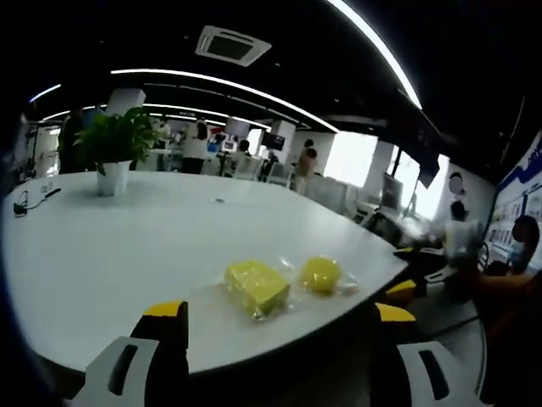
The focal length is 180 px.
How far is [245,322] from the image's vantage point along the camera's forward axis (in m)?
0.22

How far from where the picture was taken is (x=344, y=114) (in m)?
3.73

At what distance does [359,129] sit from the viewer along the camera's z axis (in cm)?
432.8

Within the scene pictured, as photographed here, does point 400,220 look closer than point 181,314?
No

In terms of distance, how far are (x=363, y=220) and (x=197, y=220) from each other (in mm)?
2190

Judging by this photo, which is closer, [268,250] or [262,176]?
[268,250]

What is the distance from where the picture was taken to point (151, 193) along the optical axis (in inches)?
21.93

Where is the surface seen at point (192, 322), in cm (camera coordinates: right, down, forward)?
(-11.6, 13.4, 19.1)

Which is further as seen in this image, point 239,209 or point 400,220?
point 400,220

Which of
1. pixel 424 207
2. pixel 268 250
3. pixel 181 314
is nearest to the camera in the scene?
pixel 181 314

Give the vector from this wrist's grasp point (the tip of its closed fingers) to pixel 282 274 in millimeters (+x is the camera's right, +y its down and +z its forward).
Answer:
(8, 57, 233)

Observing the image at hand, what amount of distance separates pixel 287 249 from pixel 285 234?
0.318ft

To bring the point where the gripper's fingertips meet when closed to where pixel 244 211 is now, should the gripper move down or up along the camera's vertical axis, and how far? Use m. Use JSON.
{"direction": "up", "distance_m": 0.088}

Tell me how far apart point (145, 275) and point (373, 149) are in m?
5.36

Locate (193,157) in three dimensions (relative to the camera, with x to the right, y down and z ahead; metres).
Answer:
(-1.269, -0.946, 2.296)

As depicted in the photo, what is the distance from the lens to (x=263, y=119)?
6.00 m

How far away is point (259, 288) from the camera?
9.55 inches

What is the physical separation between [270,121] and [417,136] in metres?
6.21

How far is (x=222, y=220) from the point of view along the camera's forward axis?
1.714 ft

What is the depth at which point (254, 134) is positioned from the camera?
6175 mm

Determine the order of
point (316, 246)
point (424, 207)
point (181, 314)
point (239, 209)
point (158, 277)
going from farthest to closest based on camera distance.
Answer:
point (424, 207), point (239, 209), point (316, 246), point (158, 277), point (181, 314)

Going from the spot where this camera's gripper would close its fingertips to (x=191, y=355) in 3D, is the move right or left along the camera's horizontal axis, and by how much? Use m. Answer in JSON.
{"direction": "left", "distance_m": 0.099}

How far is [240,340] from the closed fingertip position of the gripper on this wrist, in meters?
0.13

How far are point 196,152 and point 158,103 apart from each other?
405.7 cm

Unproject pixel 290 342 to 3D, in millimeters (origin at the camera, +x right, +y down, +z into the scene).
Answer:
(15, 167, 207)

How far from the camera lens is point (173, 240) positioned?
350 mm

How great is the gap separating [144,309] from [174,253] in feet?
0.50
